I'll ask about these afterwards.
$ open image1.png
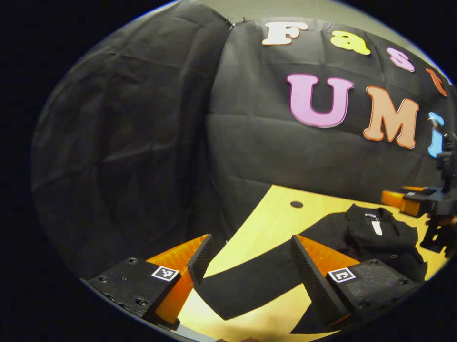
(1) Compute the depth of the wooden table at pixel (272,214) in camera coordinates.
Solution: 44 cm.
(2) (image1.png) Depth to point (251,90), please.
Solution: 68 cm.
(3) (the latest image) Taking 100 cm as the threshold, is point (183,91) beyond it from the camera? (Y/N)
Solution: N.
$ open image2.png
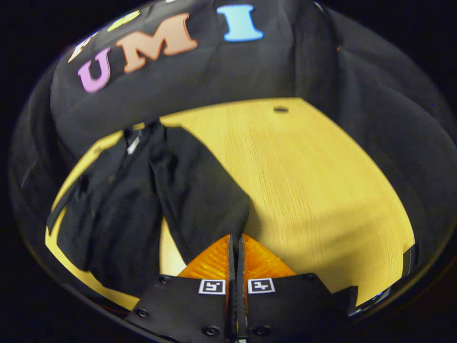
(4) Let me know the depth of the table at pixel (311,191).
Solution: 23 cm.
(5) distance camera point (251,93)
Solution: 64 cm.
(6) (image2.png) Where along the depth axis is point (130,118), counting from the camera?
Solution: 69 cm.
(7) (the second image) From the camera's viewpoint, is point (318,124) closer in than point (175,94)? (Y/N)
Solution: Y.
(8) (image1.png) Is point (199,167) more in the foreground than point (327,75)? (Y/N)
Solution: N.
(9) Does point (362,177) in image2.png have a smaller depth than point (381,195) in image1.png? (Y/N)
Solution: Y.
